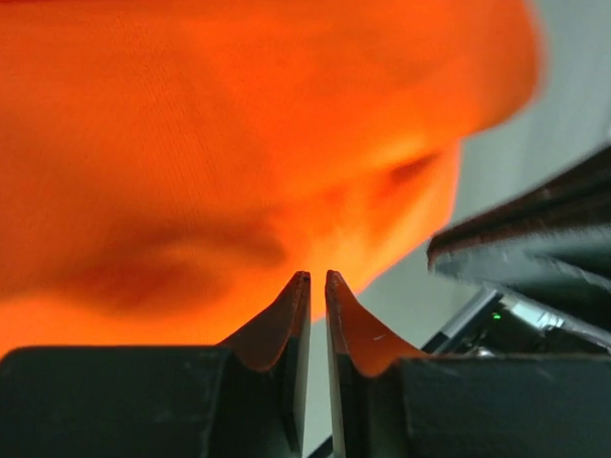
camera-to-point at (26, 250) distance: 0.11 m.
the point at (205, 88)/the point at (262, 268) closer to camera: The point at (205, 88).
3D distance between the point at (336, 254) and the point at (548, 226): 0.09 m.
